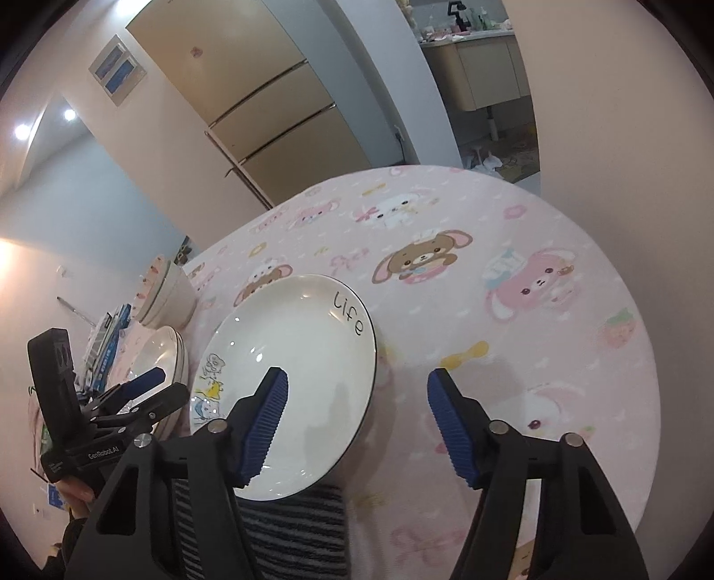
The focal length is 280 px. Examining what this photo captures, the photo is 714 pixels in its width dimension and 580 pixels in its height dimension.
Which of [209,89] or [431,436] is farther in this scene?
[209,89]

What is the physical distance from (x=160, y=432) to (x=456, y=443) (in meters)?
0.315

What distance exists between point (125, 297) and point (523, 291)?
3.235 m

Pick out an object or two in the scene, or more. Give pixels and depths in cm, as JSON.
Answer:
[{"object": "grey striped cloth", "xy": [290, 527], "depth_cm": 13.1}, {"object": "white cat-print plate", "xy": [295, 379], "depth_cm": 23.3}]

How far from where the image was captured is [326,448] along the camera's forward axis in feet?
0.594

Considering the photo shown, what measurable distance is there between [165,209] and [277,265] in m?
1.941

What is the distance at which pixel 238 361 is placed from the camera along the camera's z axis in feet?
0.893

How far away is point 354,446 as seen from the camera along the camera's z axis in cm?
17.6

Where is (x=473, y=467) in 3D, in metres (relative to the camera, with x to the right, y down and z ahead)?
(0.034, 0.050, 0.065)

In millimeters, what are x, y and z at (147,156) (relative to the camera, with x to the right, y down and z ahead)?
(-1443, -990, 1271)

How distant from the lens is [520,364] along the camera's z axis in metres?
0.156

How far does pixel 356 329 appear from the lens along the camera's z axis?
0.214m

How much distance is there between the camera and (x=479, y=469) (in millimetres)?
63

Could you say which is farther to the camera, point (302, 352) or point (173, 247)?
point (173, 247)

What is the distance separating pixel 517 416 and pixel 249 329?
0.859 ft

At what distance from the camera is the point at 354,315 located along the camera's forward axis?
0.217 metres

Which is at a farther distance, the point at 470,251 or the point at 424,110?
the point at 424,110

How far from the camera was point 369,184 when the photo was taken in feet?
1.223
